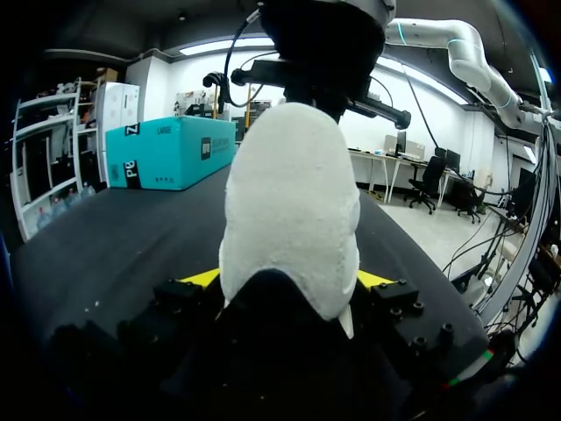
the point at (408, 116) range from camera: 10.5 cm
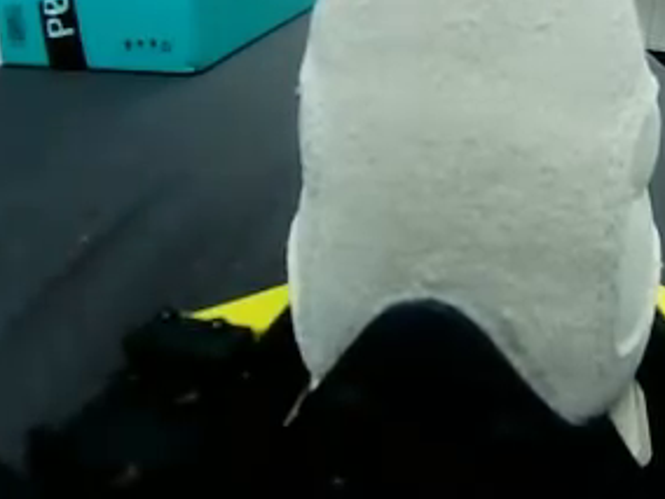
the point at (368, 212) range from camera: 6.9 cm
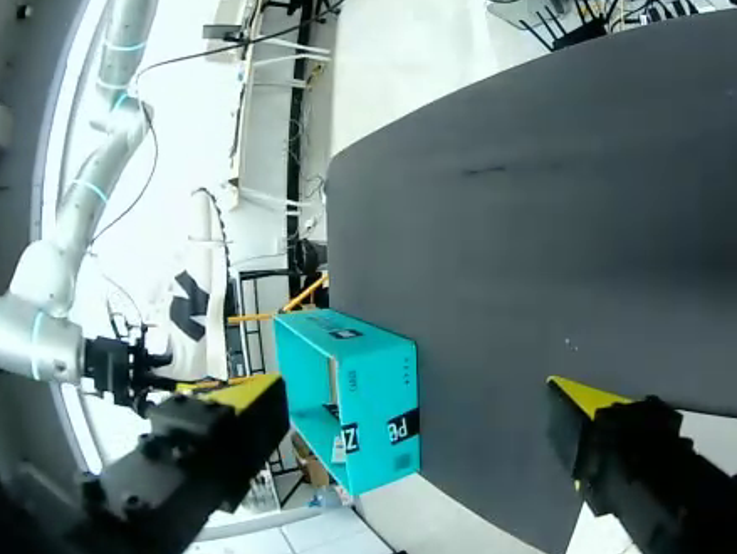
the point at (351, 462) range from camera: 56.0 cm
